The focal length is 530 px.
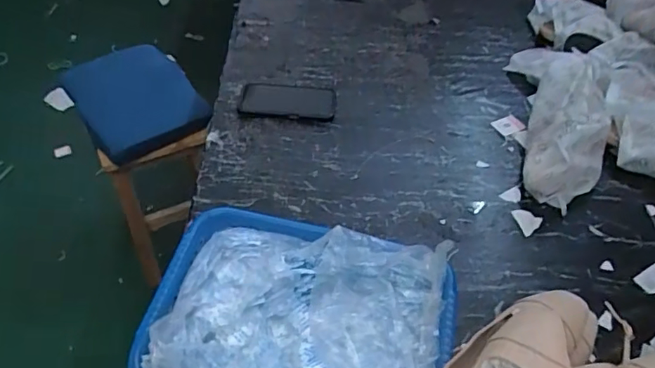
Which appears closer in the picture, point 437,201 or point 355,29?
point 437,201

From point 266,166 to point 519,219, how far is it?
1.322ft

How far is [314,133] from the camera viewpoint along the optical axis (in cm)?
92.1

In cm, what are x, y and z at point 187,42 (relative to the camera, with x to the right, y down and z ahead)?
(-66.4, -67.4, 252.1)

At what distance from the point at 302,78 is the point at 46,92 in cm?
147.0

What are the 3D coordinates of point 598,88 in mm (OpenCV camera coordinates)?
(484, -171, 945)

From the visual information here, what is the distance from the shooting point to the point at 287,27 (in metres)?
1.146

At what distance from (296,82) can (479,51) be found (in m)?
0.405

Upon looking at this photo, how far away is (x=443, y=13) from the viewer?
1.230 metres

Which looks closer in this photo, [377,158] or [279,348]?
[279,348]

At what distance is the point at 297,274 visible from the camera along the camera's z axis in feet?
2.102

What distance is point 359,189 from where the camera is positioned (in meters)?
0.835

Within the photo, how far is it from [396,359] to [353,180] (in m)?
0.330

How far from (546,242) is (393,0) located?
73.9 cm

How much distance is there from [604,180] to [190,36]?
81.52 inches

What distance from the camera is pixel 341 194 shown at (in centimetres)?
82.1

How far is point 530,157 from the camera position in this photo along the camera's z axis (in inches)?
33.64

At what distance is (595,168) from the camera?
0.845m

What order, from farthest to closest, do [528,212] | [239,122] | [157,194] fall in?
[157,194] > [239,122] > [528,212]

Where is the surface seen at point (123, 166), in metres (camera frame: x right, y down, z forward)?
(-0.446, -0.038, 1.156)

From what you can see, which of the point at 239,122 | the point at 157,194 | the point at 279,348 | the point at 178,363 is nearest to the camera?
the point at 178,363

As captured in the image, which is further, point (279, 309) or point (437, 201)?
point (437, 201)

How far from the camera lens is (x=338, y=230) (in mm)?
635
